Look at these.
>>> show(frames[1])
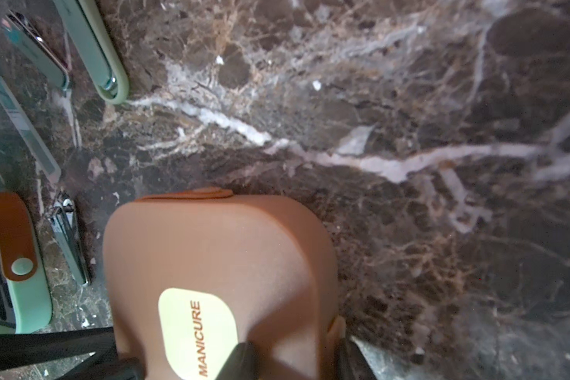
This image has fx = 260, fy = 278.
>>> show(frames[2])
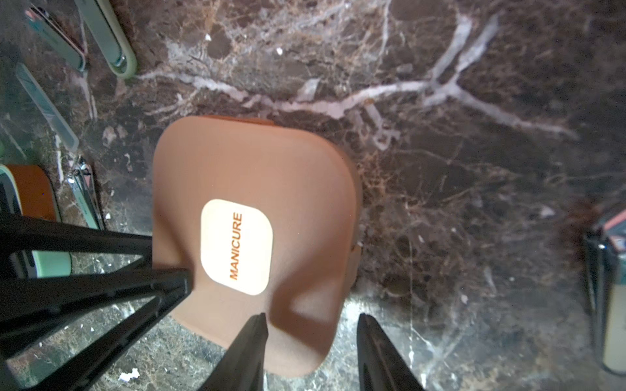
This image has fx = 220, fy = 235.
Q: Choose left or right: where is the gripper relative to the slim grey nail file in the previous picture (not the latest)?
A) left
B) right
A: B)
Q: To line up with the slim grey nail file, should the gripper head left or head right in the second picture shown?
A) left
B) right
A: A)
